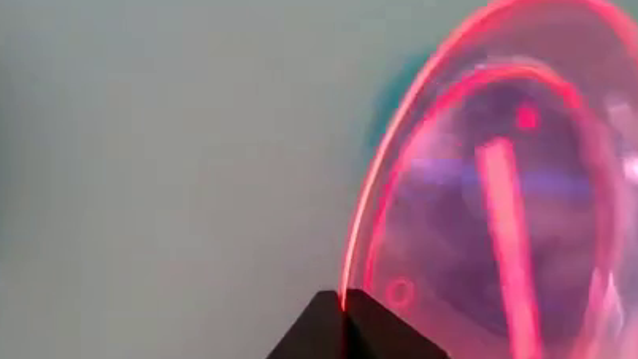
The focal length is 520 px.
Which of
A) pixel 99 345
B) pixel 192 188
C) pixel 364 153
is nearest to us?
pixel 99 345

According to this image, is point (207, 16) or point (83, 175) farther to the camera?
point (207, 16)

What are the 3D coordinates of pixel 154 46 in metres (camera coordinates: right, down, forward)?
(-0.077, -0.061, 0.240)

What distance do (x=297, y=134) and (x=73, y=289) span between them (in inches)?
4.69

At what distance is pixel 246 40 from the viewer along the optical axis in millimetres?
256

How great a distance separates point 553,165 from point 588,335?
8.6 centimetres

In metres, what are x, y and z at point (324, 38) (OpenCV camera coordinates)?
(0.002, -0.071, 0.270)

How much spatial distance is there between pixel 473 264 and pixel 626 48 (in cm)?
18.7

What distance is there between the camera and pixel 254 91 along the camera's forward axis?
247mm

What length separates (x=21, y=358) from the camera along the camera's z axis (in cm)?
17.7

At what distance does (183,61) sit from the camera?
0.792 feet

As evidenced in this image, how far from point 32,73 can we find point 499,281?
0.751 feet

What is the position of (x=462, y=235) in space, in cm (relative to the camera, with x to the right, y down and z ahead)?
(6.7, 2.7, 24.4)

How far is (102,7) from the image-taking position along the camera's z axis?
0.786 ft

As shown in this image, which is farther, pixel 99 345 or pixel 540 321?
pixel 540 321

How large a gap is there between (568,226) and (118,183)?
0.22 m

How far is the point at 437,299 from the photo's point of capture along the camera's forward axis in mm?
230

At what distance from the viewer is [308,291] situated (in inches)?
8.60

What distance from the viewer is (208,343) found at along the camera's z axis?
0.20 meters

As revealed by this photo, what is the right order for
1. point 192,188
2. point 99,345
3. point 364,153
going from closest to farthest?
point 99,345, point 192,188, point 364,153

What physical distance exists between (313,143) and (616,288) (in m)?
0.17

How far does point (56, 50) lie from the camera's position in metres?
0.23
